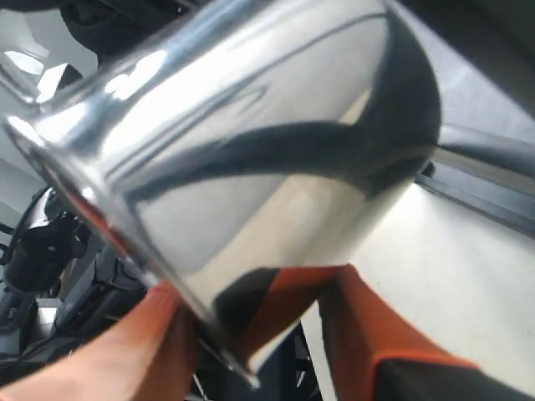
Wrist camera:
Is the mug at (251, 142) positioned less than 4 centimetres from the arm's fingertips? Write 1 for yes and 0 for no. 0
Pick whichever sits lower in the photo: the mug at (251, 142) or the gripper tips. the gripper tips
